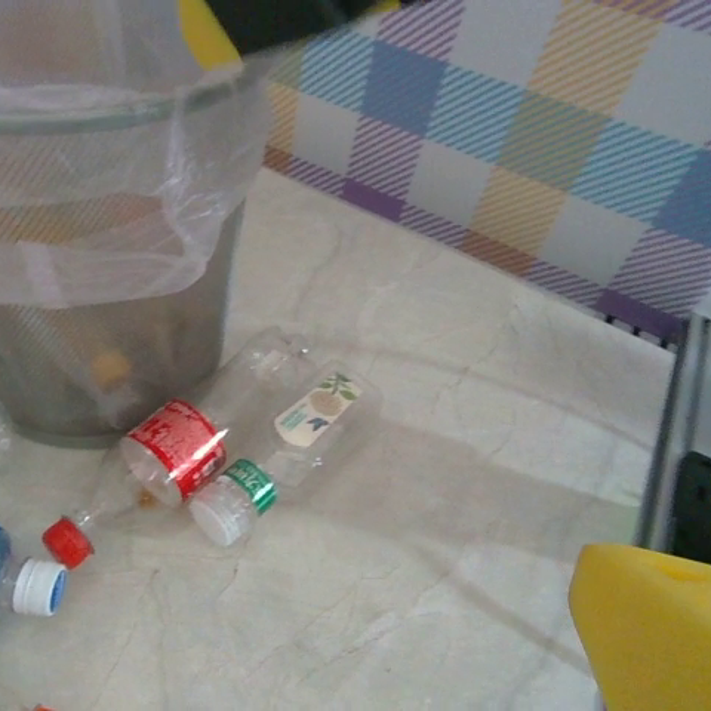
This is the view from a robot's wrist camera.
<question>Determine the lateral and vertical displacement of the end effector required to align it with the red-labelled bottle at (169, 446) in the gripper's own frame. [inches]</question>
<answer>left: 2.8 inches, then down: 6.0 inches</answer>
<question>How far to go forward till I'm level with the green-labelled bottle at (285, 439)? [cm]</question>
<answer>27.5 centimetres</answer>
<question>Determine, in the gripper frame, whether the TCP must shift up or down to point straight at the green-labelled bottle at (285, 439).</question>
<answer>down</answer>
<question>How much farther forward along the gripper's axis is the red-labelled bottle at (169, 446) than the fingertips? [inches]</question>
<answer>10.2 inches</answer>
